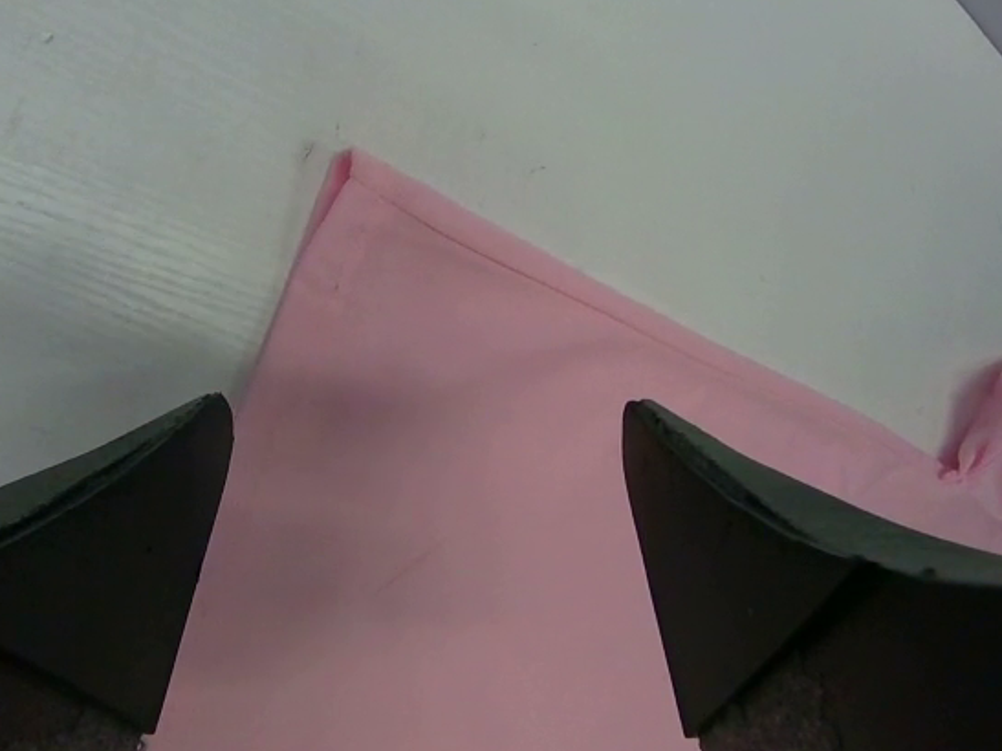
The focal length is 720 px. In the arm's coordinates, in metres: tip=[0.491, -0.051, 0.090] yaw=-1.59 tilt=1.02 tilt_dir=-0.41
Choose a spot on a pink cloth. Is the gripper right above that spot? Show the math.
Pink cloth: pixel (425, 590)
Spot straight below the gripper: (311, 390)
Error right in the picture: about 0.040 m
Error up in the picture: about -0.065 m
Picture right, in the arm's axes = (cos(yaw), sin(yaw)) = (cos(-1.59), sin(-1.59)) = (-0.019, -1.000)
Picture up, in the arm's axes = (-sin(yaw), cos(yaw)) = (1.000, -0.019)
Move = error right * picture right + error up * picture up = 0.040 * (-0.019, -1.000) + (-0.065) * (1.000, -0.019) = (-0.066, -0.039) m
New position = tip + move = (0.491, -0.051) + (-0.066, -0.039) = (0.425, -0.090) m
Length of the move = sqrt((-0.066)^2 + (-0.039)^2) = 0.077 m
Lined up (within 0.02 m)? 0.077 >= 0.02, so no
